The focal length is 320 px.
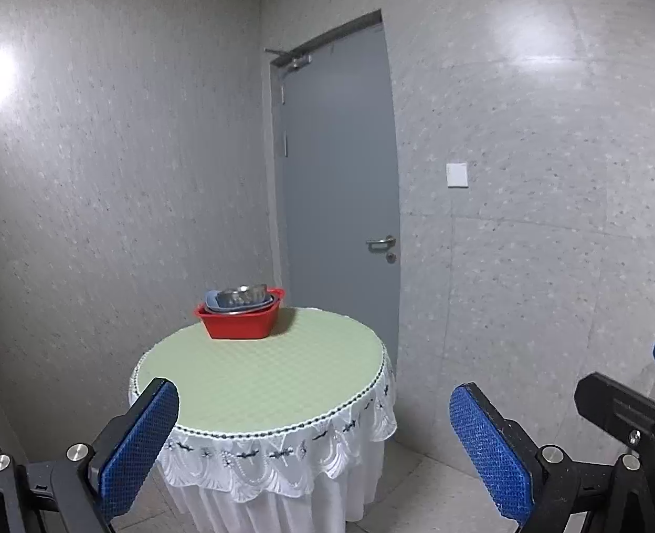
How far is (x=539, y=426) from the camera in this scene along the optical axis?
952 millimetres

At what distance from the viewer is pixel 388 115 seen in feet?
4.026

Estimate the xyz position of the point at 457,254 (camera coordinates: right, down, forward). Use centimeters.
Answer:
(47.8, -4.7, 114.0)

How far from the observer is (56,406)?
1.055 metres

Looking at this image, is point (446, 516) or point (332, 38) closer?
point (446, 516)

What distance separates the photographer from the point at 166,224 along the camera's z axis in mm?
1455

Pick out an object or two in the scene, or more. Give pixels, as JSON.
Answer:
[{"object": "red basin", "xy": [240, 324]}, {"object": "steel bowl", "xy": [241, 295]}]

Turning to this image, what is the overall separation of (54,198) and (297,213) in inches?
48.44

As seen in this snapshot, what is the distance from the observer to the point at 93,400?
1204 millimetres

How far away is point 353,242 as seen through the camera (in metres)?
1.507

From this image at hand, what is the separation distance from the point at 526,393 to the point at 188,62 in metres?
2.169

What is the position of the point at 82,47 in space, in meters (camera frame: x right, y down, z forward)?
(-1.112, -1.040, 0.937)

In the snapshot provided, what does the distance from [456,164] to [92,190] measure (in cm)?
149.9

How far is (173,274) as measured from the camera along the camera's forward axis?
59.36 inches

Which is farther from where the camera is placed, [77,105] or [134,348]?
[134,348]

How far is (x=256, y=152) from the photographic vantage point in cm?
180.0

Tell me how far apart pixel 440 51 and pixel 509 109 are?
0.347m
